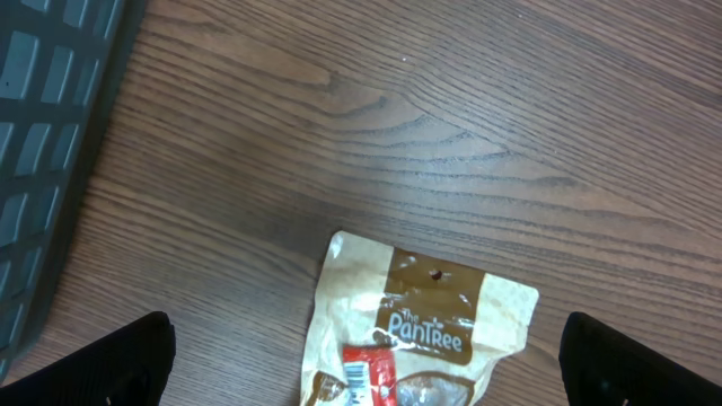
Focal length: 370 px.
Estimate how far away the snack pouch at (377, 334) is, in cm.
26.1
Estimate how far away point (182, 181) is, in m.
0.246
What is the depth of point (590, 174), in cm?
25.8
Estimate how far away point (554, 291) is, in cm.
27.1
